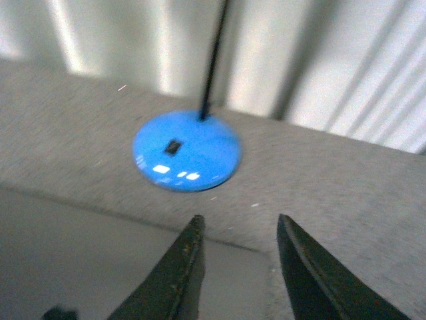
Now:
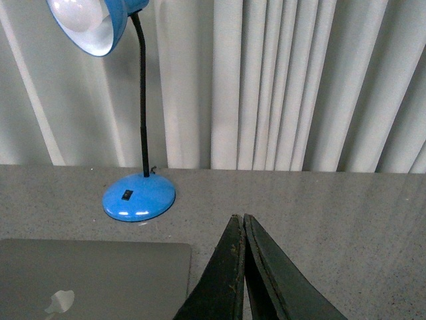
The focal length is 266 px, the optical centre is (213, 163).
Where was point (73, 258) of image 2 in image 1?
[83, 242]
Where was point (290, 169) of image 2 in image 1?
[406, 149]
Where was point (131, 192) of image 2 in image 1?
[180, 144]
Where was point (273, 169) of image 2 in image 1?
[380, 144]
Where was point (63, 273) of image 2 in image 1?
[65, 269]
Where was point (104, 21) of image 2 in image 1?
out of view
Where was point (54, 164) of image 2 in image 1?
[70, 71]
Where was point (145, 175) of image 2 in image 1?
[200, 118]
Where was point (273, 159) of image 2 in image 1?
[388, 130]
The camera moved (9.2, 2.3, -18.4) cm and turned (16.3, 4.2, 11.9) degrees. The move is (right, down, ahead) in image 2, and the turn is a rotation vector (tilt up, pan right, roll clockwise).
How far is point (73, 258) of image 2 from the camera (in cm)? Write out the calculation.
Same point in image 1: (83, 242)
Lens distortion: small
With the camera's turn undone = (83, 242) rotated by (-16.3, -4.2, -11.9) degrees = (66, 375)
Parallax in y = 375 - 258 = 117 px
Pixels from centre = 375 - 163 = 212 px
Depth = (focal length * move down - pixels from centre * move ahead) / parallax = (266 * 2.3 - 212 * (-18.4)) / 117 = (611.8 - (-3900.8)) / 117 = 4512.6 / 117 = 38.6 cm
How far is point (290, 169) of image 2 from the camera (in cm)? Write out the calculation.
Same point in image 1: (406, 149)
Lens distortion: small
With the camera's turn undone = (406, 149) rotated by (-16.3, -4.2, -11.9) degrees = (380, 188)
Parallax in x = 380 - 290 = 90 px
Pixels from centre = 380 - 213 = 167 px
Depth = (focal length * move right - pixels from centre * move ahead) / parallax = (266 * 9.2 - 167 * (-18.4)) / 90 = (2447.2 - (-3072.8)) / 90 = 5520 / 90 = 61.3 cm
